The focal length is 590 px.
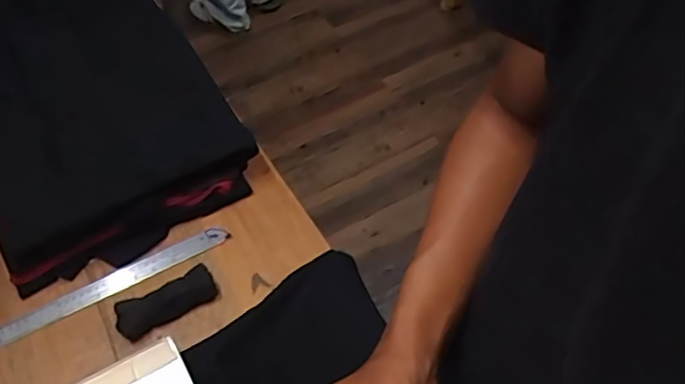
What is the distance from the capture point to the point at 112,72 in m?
0.984

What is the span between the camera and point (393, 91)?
206.8 cm

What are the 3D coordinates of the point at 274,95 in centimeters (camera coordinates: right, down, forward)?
(-22.9, -32.6, 199.1)

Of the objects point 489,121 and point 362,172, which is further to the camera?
point 362,172

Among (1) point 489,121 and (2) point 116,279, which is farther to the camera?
(2) point 116,279

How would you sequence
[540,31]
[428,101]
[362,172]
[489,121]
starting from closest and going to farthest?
[540,31] < [489,121] < [362,172] < [428,101]

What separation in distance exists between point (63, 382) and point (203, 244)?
238 millimetres

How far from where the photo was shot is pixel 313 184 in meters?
1.823

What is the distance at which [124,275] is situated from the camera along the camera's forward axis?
0.777 m

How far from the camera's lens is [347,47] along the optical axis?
2140mm

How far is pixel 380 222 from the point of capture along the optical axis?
1747 millimetres

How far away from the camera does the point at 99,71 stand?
98.0 cm

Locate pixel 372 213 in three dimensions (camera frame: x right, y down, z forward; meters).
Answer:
(0.090, 0.063, 1.766)

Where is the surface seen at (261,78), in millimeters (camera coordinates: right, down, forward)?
(-279, -388, 2029)

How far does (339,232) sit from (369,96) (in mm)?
560

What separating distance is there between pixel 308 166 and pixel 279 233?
1041 mm

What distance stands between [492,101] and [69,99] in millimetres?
722

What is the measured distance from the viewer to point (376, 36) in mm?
2184

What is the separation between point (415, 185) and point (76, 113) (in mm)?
1101

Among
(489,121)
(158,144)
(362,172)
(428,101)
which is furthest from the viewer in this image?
(428,101)

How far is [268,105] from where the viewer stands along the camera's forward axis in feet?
6.439

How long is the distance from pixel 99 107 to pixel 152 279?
1.093ft

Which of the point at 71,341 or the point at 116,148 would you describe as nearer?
the point at 71,341
